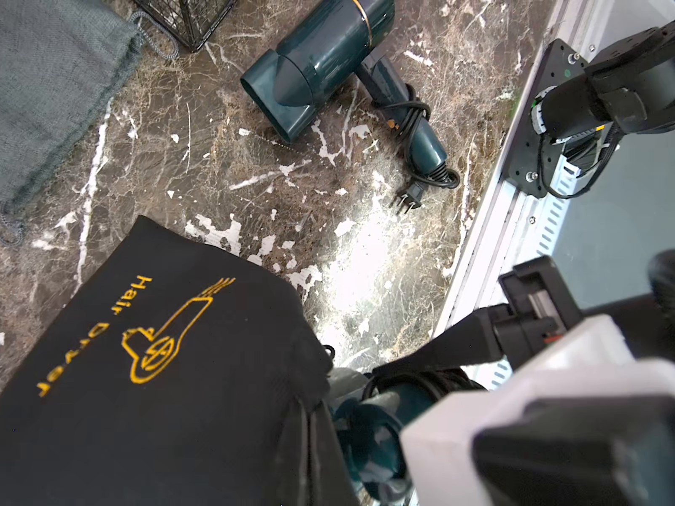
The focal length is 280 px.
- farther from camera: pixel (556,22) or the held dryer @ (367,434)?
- Pixel (556,22).
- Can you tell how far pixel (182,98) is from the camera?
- Around 27.0 centimetres.
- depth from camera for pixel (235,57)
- Around 28.6 centimetres.
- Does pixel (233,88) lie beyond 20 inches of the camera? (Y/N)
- N.
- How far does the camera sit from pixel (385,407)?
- Around 11.6 centimetres.
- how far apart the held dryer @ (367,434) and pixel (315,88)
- Around 25.6 centimetres.
